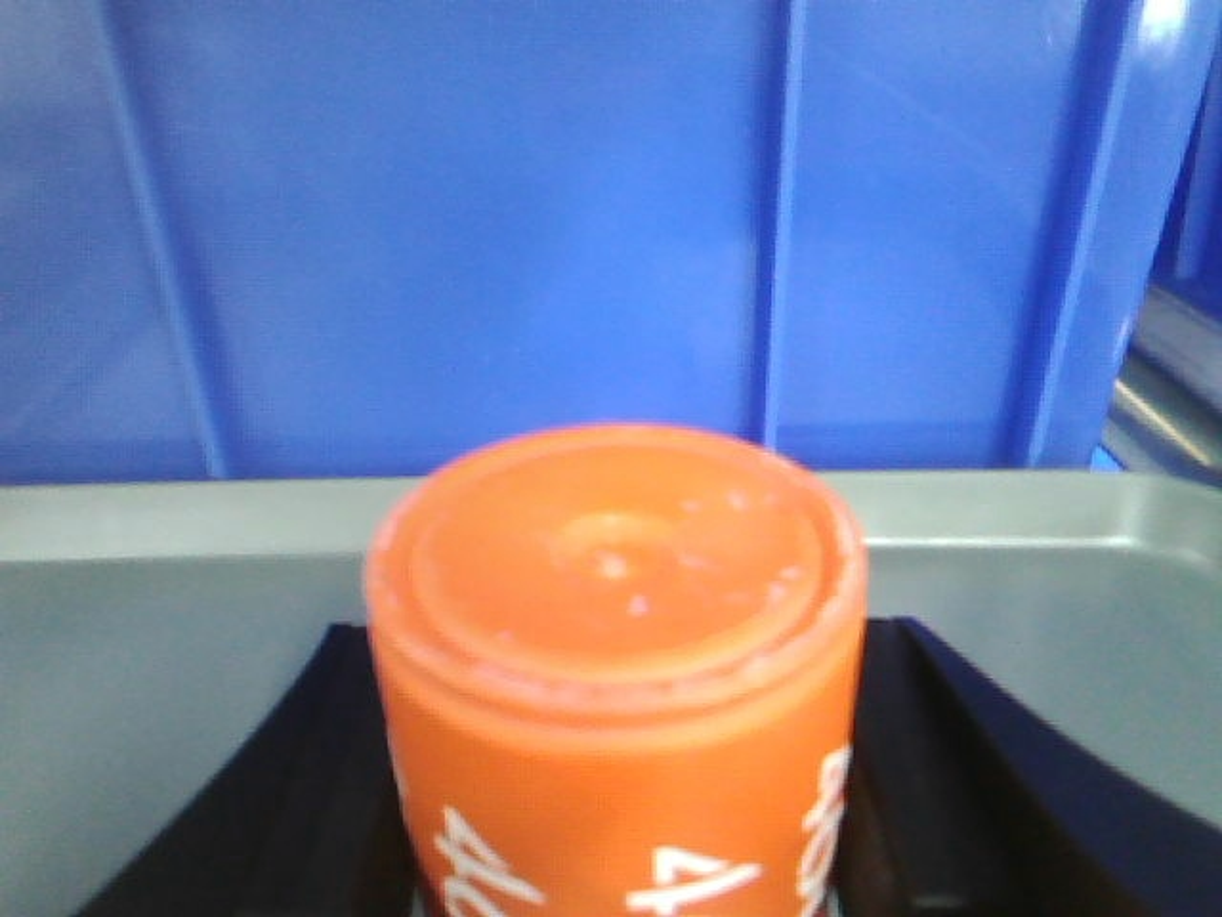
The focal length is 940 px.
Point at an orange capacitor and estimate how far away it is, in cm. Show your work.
Pixel: (611, 575)
Endpoints: (377, 671), (858, 671)
Apparent size = 858 - 377 = 481 px
Actual size ≈ 3.8 cm
Depth = focal length * actual size / apparent size = 940 * 3.8 / 481 = 7.4 cm
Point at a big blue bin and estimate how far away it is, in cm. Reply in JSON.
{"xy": [480, 230], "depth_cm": 21.1}
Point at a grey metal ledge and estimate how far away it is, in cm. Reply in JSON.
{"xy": [155, 554], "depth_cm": 23.0}
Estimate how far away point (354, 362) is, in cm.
22.5
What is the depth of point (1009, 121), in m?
0.205
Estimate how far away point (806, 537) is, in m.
0.082
